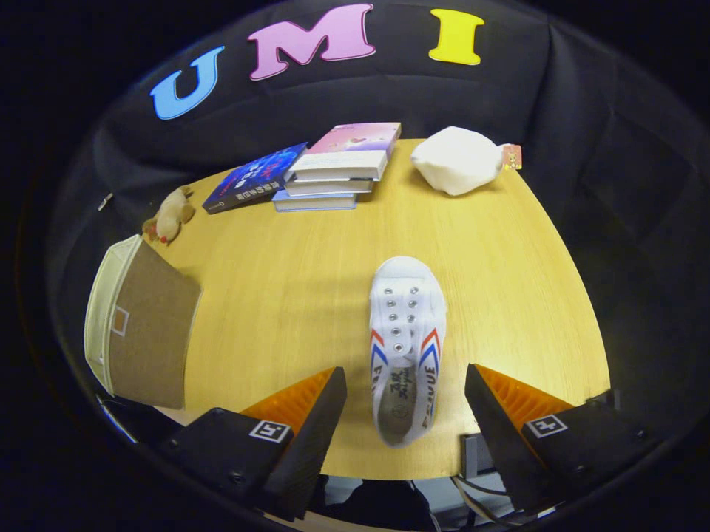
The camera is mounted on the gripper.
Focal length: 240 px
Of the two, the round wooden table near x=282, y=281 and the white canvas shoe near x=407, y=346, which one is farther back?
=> round wooden table
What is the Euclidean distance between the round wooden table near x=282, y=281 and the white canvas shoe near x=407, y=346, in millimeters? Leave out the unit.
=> 224
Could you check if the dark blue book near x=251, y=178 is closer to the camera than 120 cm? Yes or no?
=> yes
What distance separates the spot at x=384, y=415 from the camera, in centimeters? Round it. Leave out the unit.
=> 18
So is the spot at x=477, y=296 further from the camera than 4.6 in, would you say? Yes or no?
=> yes
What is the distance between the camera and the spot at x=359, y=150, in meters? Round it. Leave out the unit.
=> 0.40
